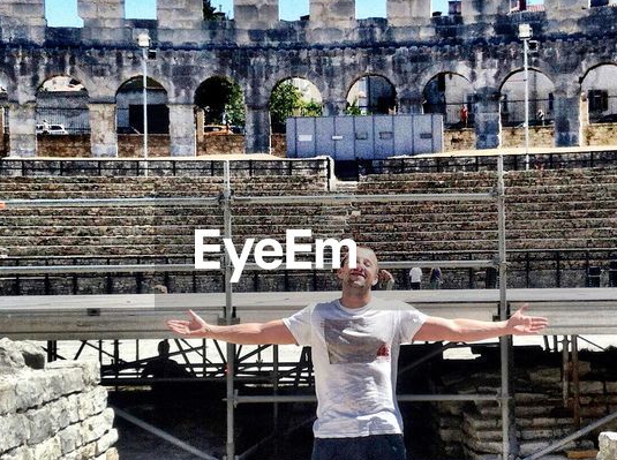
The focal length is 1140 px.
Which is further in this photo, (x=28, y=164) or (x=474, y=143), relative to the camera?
(x=474, y=143)

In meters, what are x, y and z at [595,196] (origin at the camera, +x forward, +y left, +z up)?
(21.55, -5.52, 0.64)

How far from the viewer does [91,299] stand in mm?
11341

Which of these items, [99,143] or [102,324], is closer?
[102,324]

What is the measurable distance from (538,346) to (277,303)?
13.3ft

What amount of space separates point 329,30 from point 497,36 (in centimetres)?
438

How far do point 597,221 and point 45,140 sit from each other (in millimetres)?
20169

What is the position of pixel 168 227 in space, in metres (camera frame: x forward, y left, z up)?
(20.86, 2.53, 0.04)

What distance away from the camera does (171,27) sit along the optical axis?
98.1 ft

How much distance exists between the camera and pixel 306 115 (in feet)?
92.9

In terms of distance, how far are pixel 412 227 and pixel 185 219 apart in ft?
14.0

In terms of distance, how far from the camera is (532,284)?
687 inches

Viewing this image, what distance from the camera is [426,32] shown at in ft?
96.6

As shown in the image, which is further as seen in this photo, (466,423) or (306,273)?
(306,273)

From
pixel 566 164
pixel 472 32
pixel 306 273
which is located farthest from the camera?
pixel 472 32

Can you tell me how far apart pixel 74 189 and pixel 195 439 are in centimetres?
1339

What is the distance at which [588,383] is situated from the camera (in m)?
10.1

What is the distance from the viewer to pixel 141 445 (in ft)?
34.9

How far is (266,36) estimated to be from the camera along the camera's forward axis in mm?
29799

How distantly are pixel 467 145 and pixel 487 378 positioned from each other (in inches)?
976

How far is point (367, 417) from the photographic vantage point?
18.4 ft

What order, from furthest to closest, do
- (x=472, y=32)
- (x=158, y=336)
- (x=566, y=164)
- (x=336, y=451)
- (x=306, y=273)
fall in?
1. (x=472, y=32)
2. (x=566, y=164)
3. (x=306, y=273)
4. (x=158, y=336)
5. (x=336, y=451)

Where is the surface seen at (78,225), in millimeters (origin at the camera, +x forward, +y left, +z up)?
(20582, 4084, 79)
